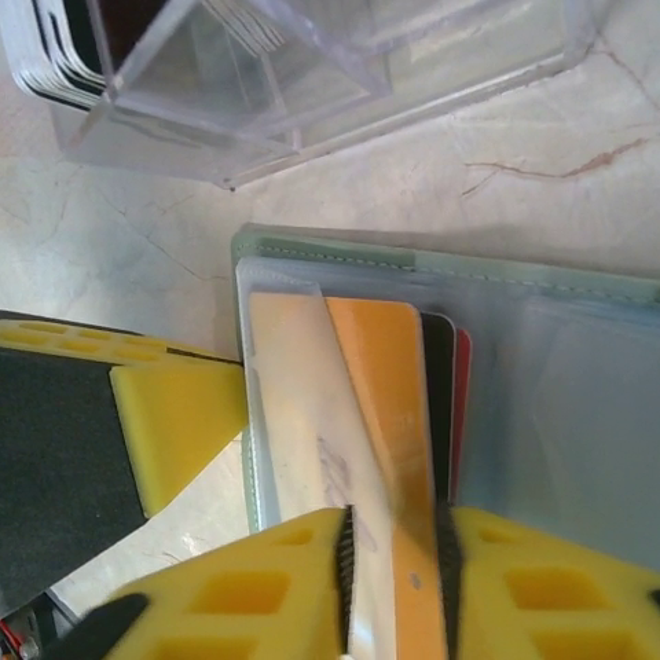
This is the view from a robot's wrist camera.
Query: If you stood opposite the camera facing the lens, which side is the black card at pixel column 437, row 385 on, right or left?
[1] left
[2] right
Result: [1] left
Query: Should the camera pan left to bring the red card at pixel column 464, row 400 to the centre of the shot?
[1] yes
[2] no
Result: [2] no
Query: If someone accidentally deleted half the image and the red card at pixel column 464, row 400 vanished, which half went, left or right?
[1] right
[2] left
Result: [1] right
